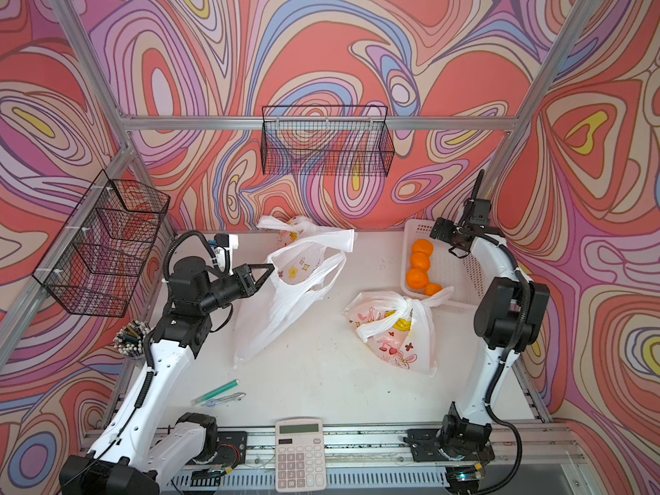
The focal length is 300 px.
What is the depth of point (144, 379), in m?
0.45
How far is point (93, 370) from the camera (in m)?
0.80
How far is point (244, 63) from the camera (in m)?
0.81
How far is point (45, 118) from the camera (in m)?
0.66
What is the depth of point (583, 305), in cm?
72.0
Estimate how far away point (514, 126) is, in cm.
91.3
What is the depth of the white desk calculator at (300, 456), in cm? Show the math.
True span ≈ 11.9 cm
Edge pixels: (275, 456), (325, 456)
Span in the image = 325 - 275 = 50 px
Distance from the camera = focal length × true span / span in the image = 300 × 11.9 / 50 = 71.4 cm
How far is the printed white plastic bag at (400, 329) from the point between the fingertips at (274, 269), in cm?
39.8
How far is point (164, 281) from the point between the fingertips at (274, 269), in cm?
24.4
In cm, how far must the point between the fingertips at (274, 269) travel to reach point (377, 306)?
32.3
